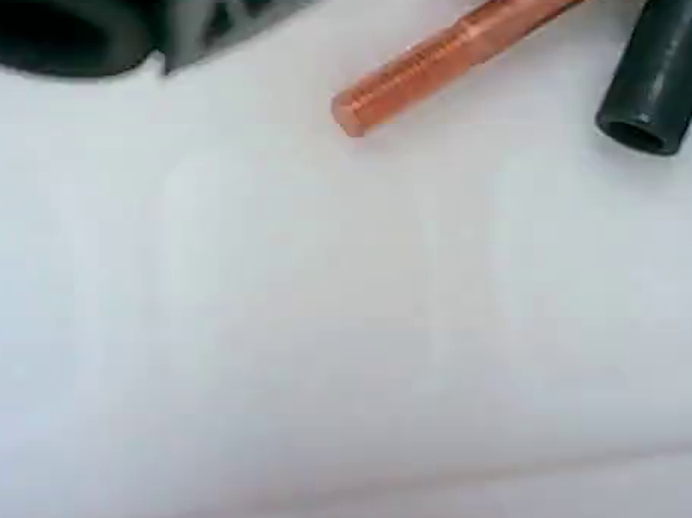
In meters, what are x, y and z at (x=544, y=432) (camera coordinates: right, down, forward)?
(0.068, 0.059, 0.236)

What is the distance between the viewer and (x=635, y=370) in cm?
22.1

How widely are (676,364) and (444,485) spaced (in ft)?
0.283

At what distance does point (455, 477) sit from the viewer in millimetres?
242

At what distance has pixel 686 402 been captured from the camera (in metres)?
0.219

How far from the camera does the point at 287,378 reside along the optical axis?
24.6cm

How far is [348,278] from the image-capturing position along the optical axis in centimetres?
24.4

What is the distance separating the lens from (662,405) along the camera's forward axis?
0.220 m

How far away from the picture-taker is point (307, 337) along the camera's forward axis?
245 mm

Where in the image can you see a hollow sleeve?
(670, 56)

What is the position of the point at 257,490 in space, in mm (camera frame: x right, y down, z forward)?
(-32, 83, 246)

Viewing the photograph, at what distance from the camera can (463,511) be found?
241mm

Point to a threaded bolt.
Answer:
[491, 27]
